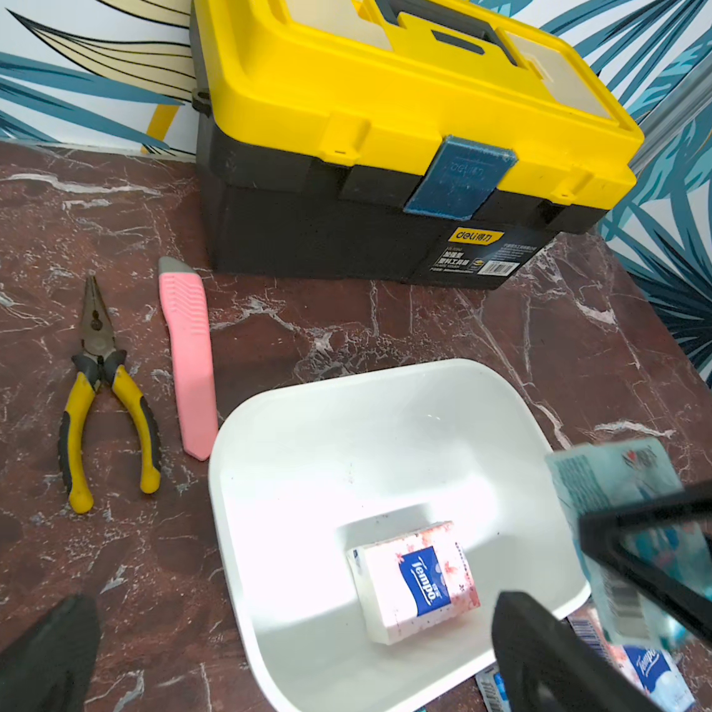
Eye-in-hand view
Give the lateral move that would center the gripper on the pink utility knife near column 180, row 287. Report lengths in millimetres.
For the pink utility knife near column 180, row 287: 89 mm left.
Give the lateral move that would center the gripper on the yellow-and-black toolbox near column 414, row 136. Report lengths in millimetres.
For the yellow-and-black toolbox near column 414, row 136: 77 mm right.
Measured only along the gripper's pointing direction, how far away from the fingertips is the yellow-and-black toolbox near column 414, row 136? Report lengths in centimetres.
About 24.2 cm.
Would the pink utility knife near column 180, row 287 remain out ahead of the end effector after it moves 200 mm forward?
Yep.
